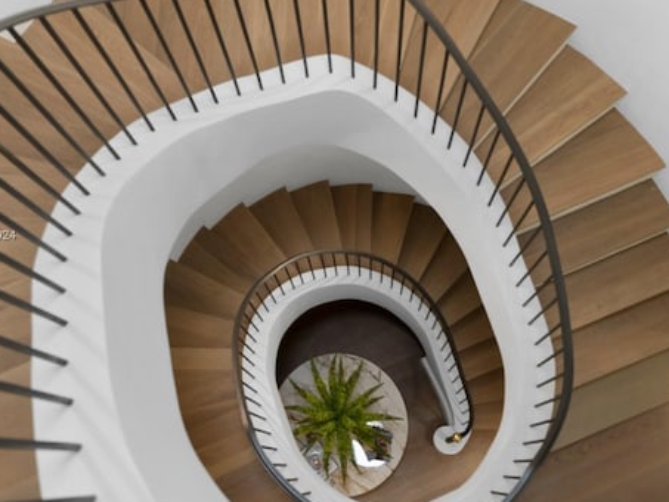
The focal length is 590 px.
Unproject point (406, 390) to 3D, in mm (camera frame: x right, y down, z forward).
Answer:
(952, 1854, 8022)

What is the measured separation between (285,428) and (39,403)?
4.28 m

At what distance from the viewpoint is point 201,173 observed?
4.18 m

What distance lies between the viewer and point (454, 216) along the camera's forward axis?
4675 millimetres

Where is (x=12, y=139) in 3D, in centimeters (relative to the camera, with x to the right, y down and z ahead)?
(-195, -68, 347)

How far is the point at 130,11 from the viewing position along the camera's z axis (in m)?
4.50

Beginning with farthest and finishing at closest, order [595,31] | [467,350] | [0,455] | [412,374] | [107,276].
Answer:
[412,374]
[467,350]
[595,31]
[107,276]
[0,455]

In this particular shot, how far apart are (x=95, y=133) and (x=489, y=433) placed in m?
5.25

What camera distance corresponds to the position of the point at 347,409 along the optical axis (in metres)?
7.58

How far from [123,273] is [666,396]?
400 cm

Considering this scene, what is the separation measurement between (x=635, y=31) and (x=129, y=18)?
12.3 ft

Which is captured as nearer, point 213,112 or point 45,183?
point 45,183

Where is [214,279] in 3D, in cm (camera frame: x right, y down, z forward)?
(-123, 30, 605)

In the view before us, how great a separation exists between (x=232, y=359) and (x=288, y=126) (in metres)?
2.21

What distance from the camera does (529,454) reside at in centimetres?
472

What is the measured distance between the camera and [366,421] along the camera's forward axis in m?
7.53

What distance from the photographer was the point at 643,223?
4.67m

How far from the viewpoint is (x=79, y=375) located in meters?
2.67

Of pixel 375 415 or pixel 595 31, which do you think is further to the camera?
pixel 375 415

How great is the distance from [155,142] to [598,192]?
3192mm

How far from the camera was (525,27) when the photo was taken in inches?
187

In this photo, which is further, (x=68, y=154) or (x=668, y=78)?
(x=668, y=78)

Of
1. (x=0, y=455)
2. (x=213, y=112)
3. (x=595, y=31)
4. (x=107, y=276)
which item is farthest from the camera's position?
(x=595, y=31)
